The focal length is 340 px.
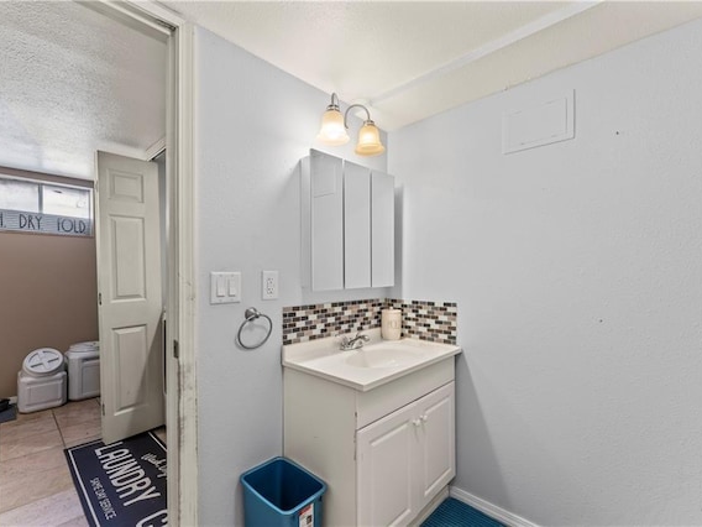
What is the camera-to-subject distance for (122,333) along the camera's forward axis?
241cm

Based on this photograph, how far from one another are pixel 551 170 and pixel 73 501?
2884 mm

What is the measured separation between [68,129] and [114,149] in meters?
0.34

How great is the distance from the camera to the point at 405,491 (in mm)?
1483

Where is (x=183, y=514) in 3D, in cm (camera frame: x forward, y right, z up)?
(125, -62, -92)

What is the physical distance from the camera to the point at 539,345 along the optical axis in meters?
1.60

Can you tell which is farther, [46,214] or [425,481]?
[46,214]

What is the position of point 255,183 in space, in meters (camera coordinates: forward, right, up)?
(1.47, -0.41, 0.34)

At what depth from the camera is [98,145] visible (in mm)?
2480

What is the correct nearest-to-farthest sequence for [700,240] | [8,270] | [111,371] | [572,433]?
[700,240]
[572,433]
[111,371]
[8,270]

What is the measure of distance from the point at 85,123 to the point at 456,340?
259 cm

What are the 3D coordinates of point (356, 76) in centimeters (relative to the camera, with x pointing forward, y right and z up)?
(161, 2, 88)

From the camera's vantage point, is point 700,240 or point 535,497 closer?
point 700,240

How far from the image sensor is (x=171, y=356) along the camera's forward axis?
1.30 metres

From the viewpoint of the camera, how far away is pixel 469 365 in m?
1.82

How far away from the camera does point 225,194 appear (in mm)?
1368

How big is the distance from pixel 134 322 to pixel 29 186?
1955 millimetres

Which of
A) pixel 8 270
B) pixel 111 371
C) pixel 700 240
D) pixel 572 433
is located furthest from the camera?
pixel 8 270

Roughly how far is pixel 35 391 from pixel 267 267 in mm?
2822

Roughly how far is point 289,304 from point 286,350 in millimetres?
208

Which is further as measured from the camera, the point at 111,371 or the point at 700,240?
the point at 111,371

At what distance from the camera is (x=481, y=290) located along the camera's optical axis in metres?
1.77

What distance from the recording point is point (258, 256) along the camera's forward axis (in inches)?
58.2
